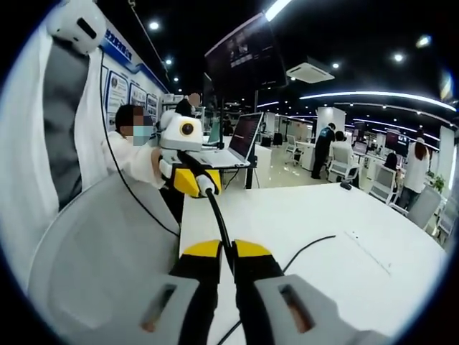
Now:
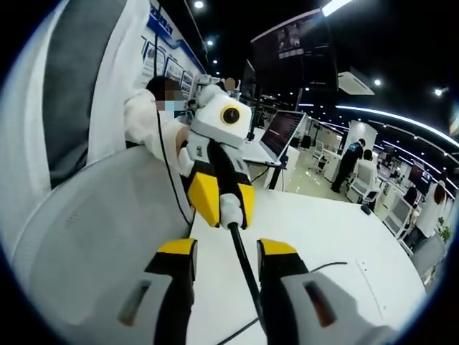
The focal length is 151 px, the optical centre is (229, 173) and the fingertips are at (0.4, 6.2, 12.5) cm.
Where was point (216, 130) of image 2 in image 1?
[179, 142]
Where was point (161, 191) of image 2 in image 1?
[144, 210]
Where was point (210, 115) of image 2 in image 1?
[172, 132]
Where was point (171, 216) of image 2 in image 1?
[158, 230]
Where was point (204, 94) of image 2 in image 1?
[164, 118]
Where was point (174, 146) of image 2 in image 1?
[150, 166]
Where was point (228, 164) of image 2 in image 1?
[194, 161]
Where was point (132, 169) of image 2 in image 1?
[119, 191]
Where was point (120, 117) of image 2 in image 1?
[100, 154]
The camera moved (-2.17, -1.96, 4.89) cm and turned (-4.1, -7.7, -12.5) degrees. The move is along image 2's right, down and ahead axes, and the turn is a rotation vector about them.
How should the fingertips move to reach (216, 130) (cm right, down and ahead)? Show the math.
Same point in image 1: (179, 142)
Lens distortion: small
Corrected for the turn = (179, 142) rotated by (4.1, 7.7, 12.5) degrees = (209, 124)
Shift in x = 209 - 216 = -7 px, too small to triangulate
Depth by eye ~ 20.0 cm
Right of the camera = (x - centre x) * depth / focal length = (216 - 229) * 20.0 / 151 = -1.7 cm
Down from the camera = (y - centre y) * depth / focal length = (130 - 173) * 20.0 / 151 = -5.7 cm
From the fingertips = (right, down, depth) - fingertips = (-1.7, -5.7, 20.0) - (0.4, 6.2, 12.5) = (-2.1, -11.9, 7.5) cm
Would the fingertips close on that exact spot? no
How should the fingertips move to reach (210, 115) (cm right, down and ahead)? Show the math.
Same point in image 1: (172, 132)
Lens distortion: small
Corrected for the turn = (172, 132) rotated by (4.1, 7.7, 12.5) degrees = (204, 113)
Shift in x = 204 - 210 = -6 px, too small to triangulate
Depth by eye ~ 18.9 cm
Right of the camera ~ -2.5 cm
Down from the camera ~ -7.6 cm
From the fingertips = (right, down, depth) - fingertips = (-2.5, -7.6, 18.9) - (0.4, 6.2, 12.5) = (-2.9, -13.8, 6.4) cm
Would the fingertips close on that exact spot? no
